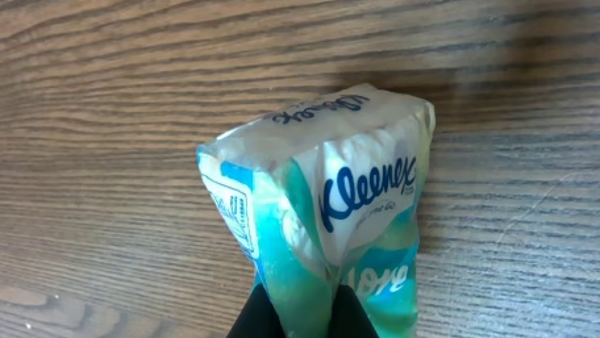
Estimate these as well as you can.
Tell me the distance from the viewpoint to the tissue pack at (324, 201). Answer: approx. 72 mm
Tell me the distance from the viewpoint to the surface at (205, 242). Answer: approx. 183 mm
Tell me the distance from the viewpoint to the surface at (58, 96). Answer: approx. 194 mm
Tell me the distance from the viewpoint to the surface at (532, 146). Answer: approx. 112 mm
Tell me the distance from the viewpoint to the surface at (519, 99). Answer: approx. 109 mm
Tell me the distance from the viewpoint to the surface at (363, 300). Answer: approx. 98 mm
